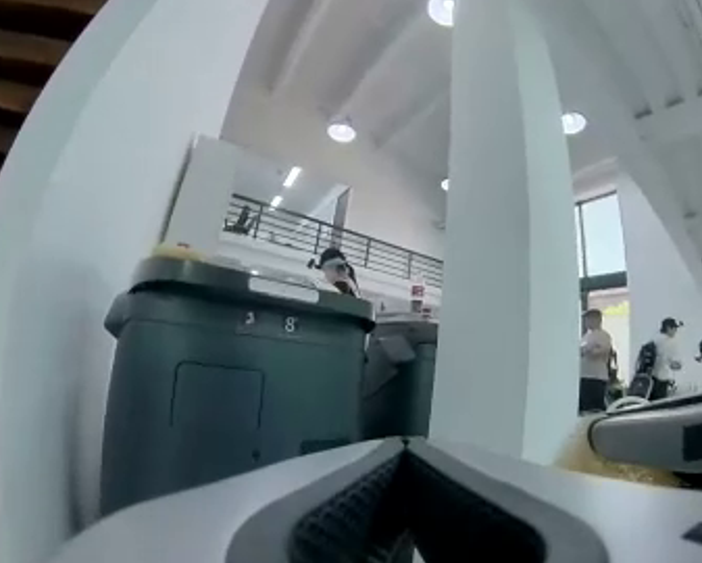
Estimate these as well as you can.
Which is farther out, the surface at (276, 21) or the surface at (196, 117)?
the surface at (276, 21)
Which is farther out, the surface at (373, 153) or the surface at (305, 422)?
the surface at (373, 153)
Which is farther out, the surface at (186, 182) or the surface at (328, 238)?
the surface at (328, 238)
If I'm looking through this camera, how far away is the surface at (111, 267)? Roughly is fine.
roughly 0.8 metres
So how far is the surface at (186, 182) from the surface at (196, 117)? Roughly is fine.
roughly 0.3 metres
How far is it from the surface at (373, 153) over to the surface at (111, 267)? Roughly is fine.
roughly 5.4 metres
